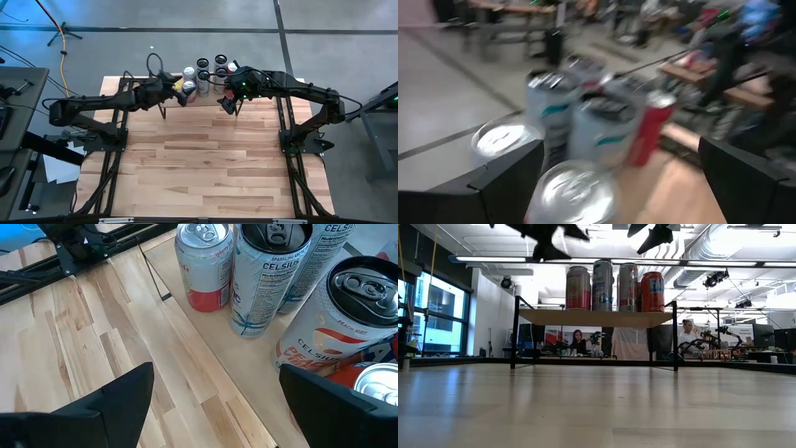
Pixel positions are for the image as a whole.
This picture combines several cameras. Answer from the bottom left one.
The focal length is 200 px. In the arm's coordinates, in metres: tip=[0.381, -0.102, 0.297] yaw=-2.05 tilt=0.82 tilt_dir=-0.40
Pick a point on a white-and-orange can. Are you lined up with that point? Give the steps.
White-and-orange can: pixel (339, 317)
Going straight down, the gripper lands at: (223, 416)
Error right in the image ≈ 0.075 m
Error up in the image ≈ 0.035 m
Image right, in the arm's axes = (cos(yaw), sin(yaw)) = (cos(-2.05), sin(-2.05)) = (-0.461, -0.887)
Image up, in the arm's axes = (-sin(yaw), cos(yaw)) = (0.887, -0.461)
Move = error right * image right + error up * image up = 0.075 * (-0.461, -0.887) + 0.035 * (0.887, -0.461) = (-0.004, -0.083) m
Goal = tip + move = (0.381, -0.102) + (-0.004, -0.083) = (0.377, -0.185) m
Length of the move = sqrt((-0.004)^2 + (-0.083)^2) = 0.083 m
Lined up (within 0.02 m)? 0.083 >= 0.02, so no
